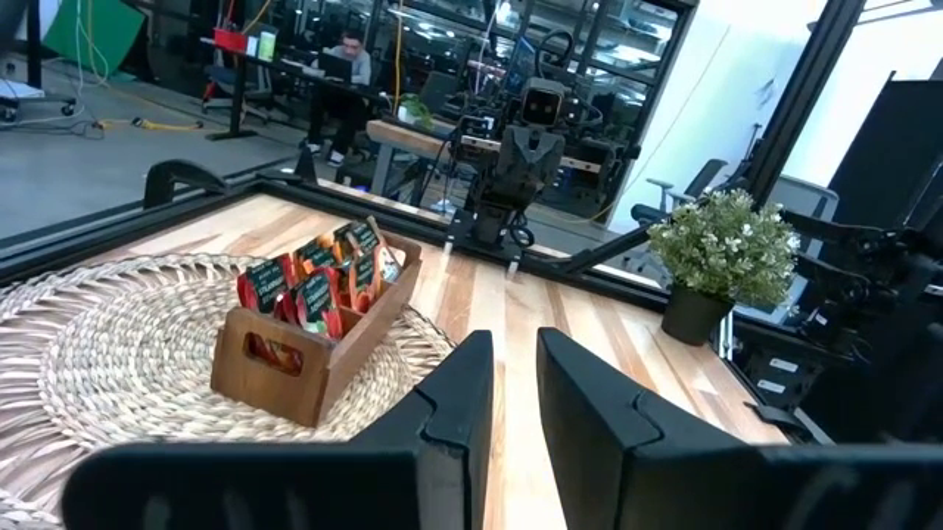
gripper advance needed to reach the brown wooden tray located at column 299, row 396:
18.0 centimeters
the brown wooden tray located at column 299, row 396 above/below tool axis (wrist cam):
down: 13.8 centimeters
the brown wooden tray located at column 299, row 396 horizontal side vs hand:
left
